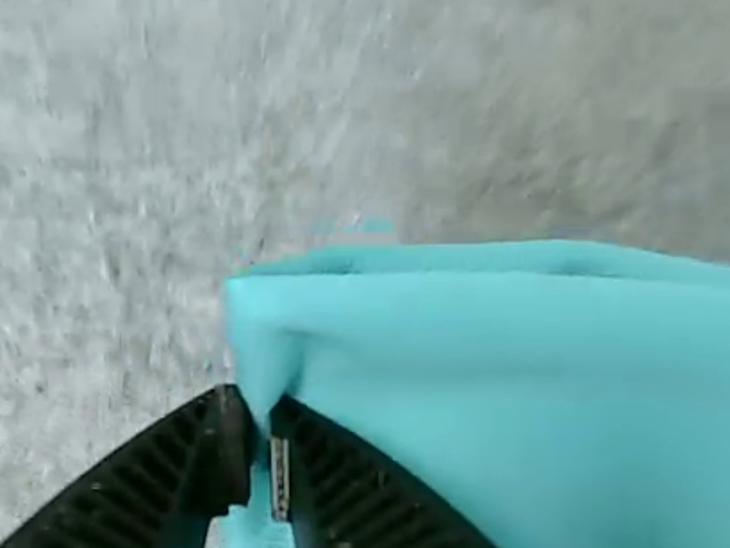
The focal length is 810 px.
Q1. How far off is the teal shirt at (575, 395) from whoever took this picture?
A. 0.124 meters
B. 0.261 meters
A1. A.

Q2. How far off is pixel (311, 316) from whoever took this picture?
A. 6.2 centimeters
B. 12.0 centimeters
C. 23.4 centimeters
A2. B.

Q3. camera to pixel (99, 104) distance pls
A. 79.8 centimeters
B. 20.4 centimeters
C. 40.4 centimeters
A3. B.

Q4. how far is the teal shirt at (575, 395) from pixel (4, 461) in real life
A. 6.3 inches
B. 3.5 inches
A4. A.

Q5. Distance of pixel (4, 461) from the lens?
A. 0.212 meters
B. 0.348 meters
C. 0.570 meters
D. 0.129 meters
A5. A.

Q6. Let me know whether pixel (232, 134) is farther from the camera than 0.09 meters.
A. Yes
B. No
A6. A.

